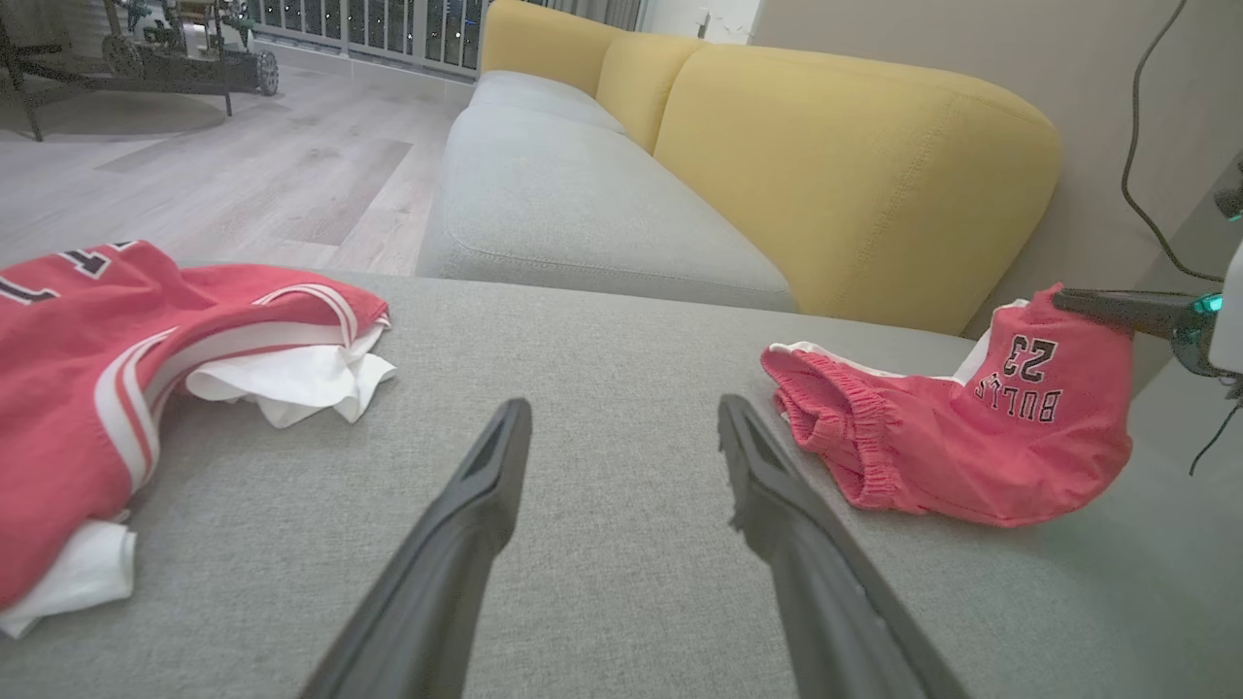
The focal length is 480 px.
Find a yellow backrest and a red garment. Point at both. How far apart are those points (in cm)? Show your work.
Yellow backrest: at (874, 166), depth: about 68.9 cm
Red garment: at (994, 445), depth: about 30.6 cm
Gap across the image: about 37.1 cm
Depth gap = 68.9 - 30.6 = 38.3 cm
Straight-line distance = sqrt(gap across the image^2 + depth gap^2) = sqrt(37.1^2 + 38.3^2) = 53.3 cm
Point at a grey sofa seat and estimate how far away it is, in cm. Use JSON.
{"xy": [563, 212], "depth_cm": 69.6}
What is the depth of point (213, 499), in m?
0.20
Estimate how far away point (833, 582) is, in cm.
6.3
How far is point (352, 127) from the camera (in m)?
2.19
